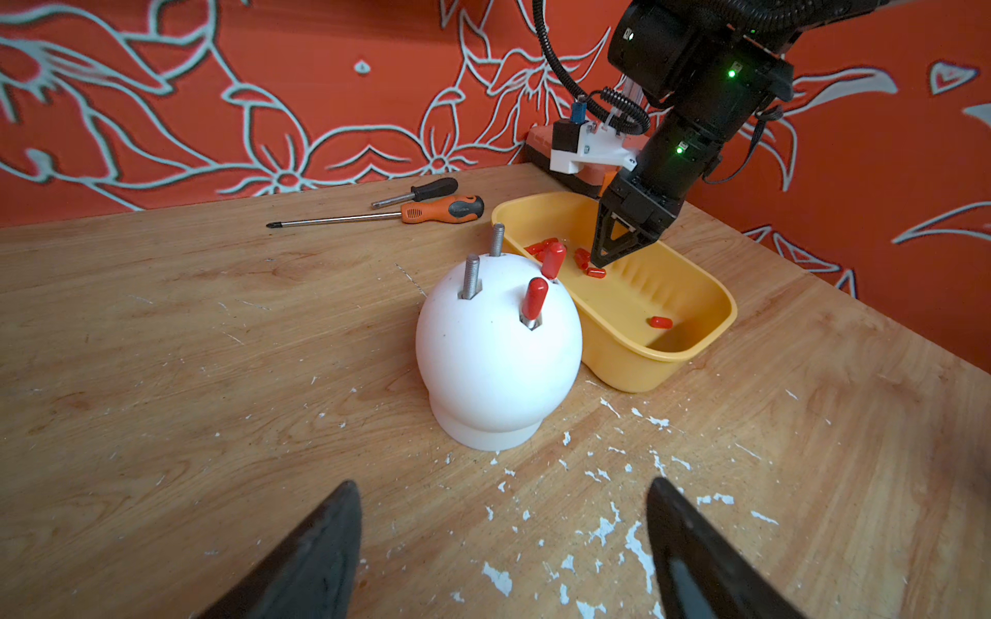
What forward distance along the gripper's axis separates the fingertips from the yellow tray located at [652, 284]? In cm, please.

31.3

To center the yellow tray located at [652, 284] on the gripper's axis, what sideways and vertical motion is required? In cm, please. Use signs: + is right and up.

(17.9, -8.4)

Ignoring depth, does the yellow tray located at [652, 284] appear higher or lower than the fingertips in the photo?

higher

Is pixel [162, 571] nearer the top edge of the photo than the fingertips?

no

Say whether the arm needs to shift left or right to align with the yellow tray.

right

